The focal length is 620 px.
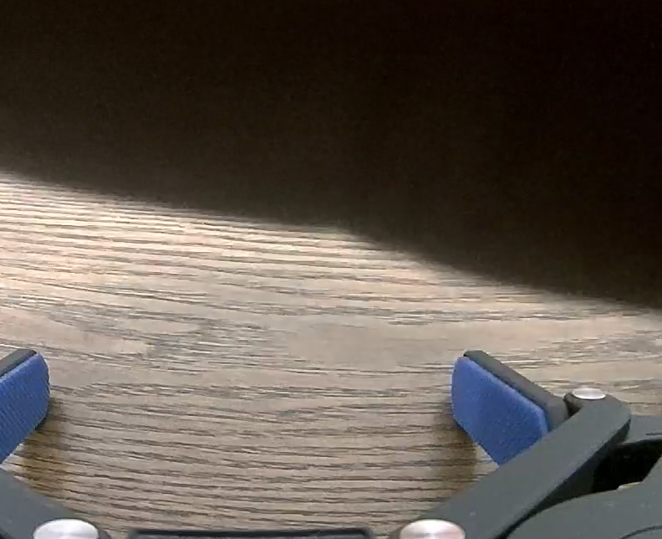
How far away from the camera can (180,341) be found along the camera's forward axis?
16.5 cm

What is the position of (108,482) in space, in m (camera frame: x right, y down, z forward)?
(-0.049, 0.049, 0.132)

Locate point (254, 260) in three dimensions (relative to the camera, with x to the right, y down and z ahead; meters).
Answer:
(-0.023, -0.003, 0.189)

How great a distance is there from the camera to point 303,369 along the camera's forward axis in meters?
0.162

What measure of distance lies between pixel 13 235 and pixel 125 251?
0.130 feet

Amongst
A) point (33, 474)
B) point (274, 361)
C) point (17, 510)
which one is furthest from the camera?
point (274, 361)

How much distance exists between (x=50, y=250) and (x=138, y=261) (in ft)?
0.095

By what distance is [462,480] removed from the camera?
143 mm

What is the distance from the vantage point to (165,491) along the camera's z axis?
0.436 ft

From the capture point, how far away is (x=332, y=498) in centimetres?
13.7

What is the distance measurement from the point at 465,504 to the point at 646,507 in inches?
0.87

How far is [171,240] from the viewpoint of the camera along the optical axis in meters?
0.191

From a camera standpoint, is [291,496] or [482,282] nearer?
[291,496]

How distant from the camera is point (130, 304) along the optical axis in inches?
6.75

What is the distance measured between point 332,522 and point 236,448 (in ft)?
0.094

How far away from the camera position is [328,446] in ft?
0.481

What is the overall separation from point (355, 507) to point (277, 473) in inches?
0.76

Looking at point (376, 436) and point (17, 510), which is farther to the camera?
point (376, 436)

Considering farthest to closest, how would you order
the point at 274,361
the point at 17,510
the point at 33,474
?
the point at 274,361 > the point at 33,474 > the point at 17,510

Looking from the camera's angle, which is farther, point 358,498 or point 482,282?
point 482,282

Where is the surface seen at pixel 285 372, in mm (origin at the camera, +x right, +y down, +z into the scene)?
(-11, 26, 161)

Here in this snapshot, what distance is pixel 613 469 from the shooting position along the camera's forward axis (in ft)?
0.288

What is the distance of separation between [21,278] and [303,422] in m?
0.094
